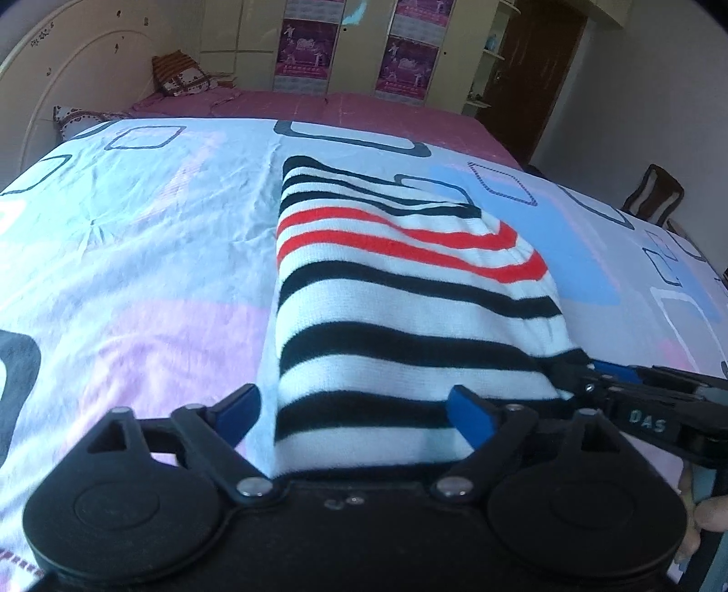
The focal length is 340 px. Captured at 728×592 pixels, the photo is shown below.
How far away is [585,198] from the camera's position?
63.2 centimetres

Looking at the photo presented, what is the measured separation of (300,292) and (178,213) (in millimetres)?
176

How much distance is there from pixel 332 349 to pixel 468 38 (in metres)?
2.747

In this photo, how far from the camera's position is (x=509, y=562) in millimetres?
38

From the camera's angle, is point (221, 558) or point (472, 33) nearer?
point (221, 558)

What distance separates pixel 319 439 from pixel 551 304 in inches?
7.44

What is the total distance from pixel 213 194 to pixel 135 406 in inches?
8.97

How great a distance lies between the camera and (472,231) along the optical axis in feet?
0.866

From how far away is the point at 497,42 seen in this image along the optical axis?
2.079 metres

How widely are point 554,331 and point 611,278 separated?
28.8 cm

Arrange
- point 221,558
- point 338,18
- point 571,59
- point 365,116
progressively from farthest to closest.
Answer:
point 571,59 > point 338,18 > point 365,116 > point 221,558

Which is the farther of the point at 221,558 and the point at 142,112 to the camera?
the point at 142,112

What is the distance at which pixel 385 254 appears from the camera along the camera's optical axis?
0.680 ft

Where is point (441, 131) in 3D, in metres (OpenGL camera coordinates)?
(0.401, 0.851, -1.440)

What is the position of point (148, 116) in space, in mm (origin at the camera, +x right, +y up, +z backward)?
(-846, 774, -1009)

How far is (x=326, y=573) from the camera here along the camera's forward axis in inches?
1.53

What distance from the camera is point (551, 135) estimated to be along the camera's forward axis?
2.808 meters

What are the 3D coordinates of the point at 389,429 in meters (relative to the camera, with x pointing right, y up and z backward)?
(0.013, -0.051, -0.136)

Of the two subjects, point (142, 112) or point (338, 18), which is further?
point (338, 18)

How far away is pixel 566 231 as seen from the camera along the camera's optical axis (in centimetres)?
44.6

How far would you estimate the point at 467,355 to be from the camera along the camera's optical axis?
0.563ft

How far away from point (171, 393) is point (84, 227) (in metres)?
0.199

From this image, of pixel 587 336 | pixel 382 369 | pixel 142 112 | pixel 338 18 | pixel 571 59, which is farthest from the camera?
pixel 571 59
